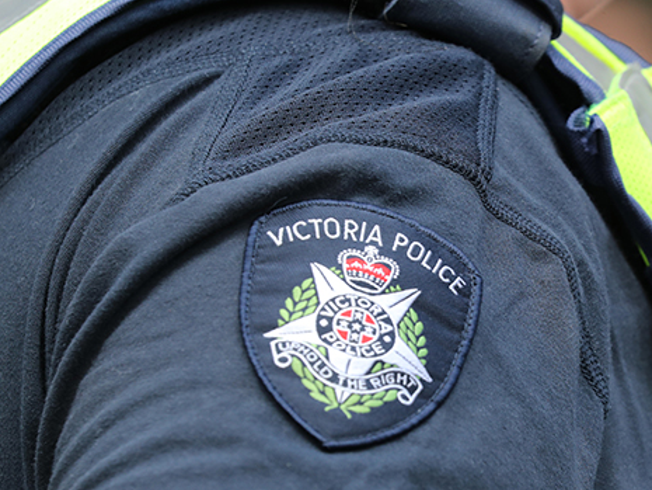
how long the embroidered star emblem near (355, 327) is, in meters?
About 0.061 metres.
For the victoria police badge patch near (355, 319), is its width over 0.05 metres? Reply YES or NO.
YES.
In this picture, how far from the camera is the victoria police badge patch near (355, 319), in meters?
About 0.470 metres.
